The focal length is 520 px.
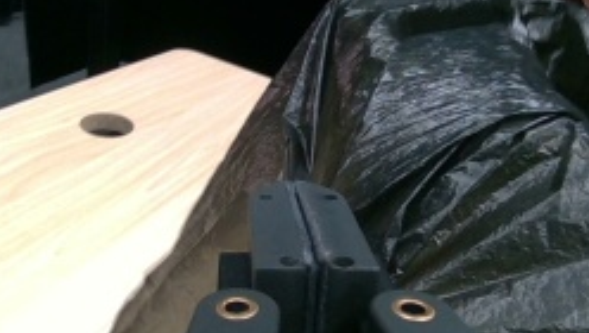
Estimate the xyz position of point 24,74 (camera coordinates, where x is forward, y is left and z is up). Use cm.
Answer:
(196.6, 106.9, 36.3)

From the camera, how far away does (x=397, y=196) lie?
0.403ft

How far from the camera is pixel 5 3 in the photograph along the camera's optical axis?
235.2cm

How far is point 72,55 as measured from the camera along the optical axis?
5.322ft

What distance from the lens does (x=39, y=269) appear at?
30.5 centimetres

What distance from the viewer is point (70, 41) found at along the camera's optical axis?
158.8 centimetres

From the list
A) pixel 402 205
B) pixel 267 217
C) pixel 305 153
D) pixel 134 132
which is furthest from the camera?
pixel 134 132

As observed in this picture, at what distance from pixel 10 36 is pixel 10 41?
0.07 metres

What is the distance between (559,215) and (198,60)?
0.60 m

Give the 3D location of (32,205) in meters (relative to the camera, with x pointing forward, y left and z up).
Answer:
(0.354, 0.189, -0.028)

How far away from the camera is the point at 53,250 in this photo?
1.053 feet

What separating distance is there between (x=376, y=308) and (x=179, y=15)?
172.5 cm

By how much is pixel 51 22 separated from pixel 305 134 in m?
1.57

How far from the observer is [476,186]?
4.57 inches

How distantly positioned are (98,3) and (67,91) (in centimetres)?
120.0

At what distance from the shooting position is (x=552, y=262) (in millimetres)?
101

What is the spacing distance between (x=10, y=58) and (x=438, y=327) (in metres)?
2.38

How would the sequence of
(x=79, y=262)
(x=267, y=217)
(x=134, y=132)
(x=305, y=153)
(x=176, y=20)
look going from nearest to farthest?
1. (x=267, y=217)
2. (x=305, y=153)
3. (x=79, y=262)
4. (x=134, y=132)
5. (x=176, y=20)

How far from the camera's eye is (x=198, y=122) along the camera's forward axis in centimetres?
52.0

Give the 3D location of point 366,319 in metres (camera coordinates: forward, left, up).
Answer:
(0.072, -0.010, -0.021)

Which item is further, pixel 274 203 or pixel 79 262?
pixel 79 262

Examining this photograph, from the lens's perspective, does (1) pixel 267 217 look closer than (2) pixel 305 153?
Yes

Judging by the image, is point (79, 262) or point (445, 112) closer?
point (445, 112)
